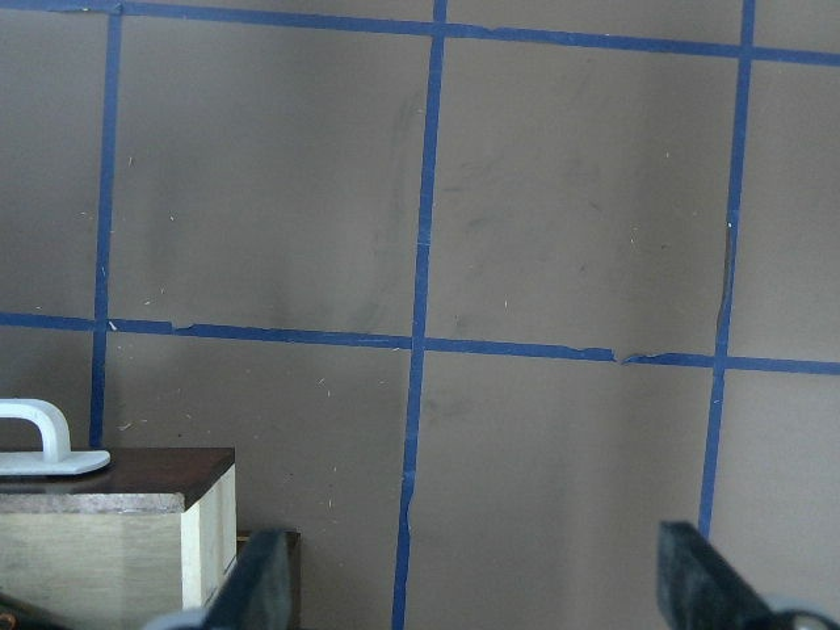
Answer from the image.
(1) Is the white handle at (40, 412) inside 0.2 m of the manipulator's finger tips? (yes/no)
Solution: no
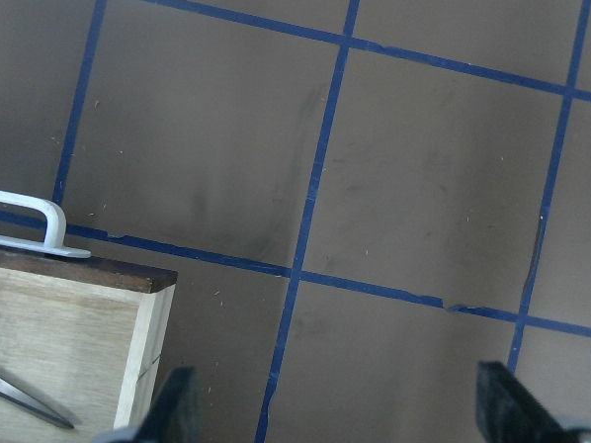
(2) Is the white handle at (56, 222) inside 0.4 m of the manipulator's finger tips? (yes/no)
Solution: yes
